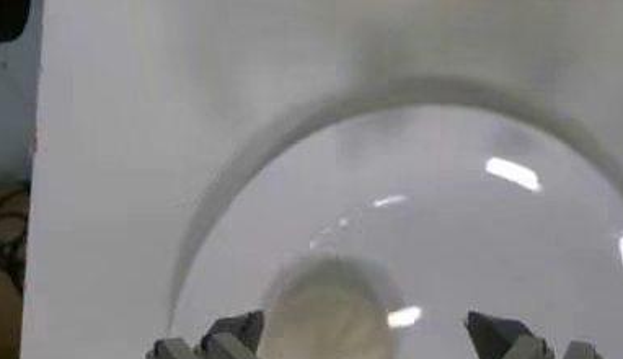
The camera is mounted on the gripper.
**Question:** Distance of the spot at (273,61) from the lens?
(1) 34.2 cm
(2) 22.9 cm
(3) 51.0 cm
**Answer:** (1) 34.2 cm

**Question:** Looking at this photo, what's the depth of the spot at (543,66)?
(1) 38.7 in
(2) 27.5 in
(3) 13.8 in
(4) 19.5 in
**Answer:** (3) 13.8 in

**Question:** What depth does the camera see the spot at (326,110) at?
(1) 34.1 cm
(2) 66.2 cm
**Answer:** (1) 34.1 cm

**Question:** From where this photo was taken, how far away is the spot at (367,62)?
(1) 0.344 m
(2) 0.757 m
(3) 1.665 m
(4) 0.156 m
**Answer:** (1) 0.344 m

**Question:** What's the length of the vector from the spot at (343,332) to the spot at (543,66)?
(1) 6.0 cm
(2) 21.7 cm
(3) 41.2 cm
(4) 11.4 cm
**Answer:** (2) 21.7 cm

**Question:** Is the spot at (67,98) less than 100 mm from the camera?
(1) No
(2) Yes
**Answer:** (1) No

